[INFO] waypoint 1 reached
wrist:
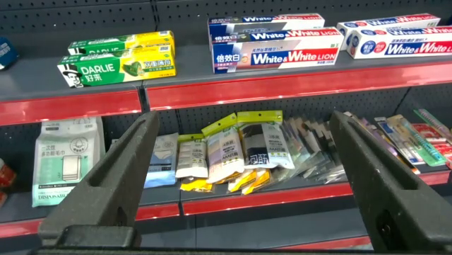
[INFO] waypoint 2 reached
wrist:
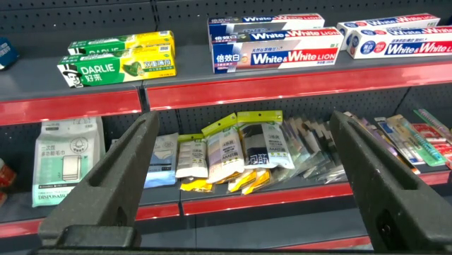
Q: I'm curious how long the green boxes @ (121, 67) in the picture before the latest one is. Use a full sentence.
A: Lengthwise, the green boxes @ (121, 67) in the picture before the latest one comes in at around 18.6cm.
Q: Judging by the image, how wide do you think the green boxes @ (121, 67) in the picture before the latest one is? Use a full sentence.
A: The estimated width of the green boxes @ (121, 67) in the picture before the latest one is 5.0cm.
